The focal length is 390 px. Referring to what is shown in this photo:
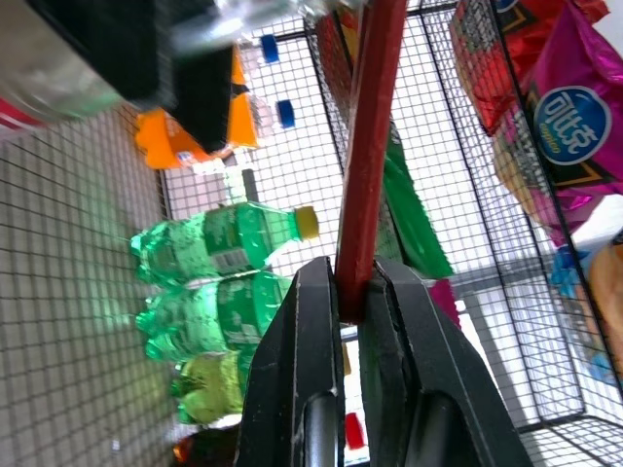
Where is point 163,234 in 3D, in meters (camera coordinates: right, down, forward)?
(-0.132, 0.002, 0.354)

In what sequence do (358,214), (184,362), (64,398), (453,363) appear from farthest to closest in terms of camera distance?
(184,362) → (64,398) → (358,214) → (453,363)

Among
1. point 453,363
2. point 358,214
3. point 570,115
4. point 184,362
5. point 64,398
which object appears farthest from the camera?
point 184,362

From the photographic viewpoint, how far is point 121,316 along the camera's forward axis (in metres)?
0.30

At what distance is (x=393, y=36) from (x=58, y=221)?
0.836 feet

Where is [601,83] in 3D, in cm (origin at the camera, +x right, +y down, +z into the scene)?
(20.4, -10.4, 26.5)

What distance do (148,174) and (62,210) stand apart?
0.573 ft

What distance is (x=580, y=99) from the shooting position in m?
0.28

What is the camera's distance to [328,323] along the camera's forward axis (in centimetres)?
7.0

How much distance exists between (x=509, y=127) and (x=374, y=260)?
0.35 metres

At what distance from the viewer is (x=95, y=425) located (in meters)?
0.23

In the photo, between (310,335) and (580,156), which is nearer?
(310,335)

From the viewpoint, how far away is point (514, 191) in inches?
15.37

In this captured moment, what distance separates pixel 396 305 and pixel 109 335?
0.27 meters

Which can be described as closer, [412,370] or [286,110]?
[412,370]

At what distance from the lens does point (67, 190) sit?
0.892ft

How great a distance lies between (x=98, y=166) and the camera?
0.32 m

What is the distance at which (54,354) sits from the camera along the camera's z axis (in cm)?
21.6

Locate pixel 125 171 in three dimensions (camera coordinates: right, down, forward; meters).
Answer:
(-0.176, -0.060, 0.373)

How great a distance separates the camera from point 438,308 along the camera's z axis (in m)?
0.07

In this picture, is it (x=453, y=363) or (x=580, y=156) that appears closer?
(x=453, y=363)

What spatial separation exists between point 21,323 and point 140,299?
5.60 inches

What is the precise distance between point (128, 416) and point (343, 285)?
26.1 centimetres
